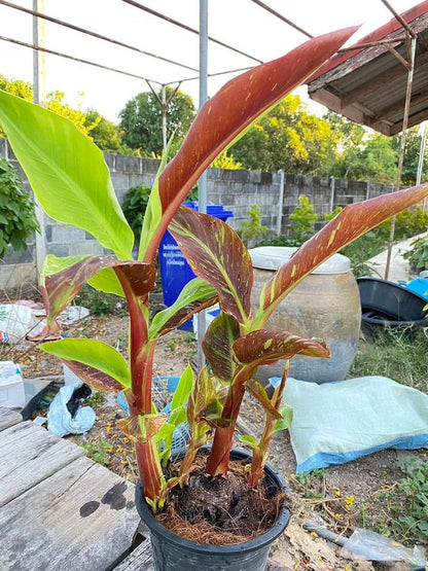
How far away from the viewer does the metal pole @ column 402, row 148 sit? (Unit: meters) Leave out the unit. 4.51
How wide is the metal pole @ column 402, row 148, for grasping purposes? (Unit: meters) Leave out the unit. 0.04
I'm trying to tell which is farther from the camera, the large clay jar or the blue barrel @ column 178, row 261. blue barrel
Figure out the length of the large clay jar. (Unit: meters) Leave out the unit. 0.70
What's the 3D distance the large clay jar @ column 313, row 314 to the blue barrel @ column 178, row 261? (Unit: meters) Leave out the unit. 1.36
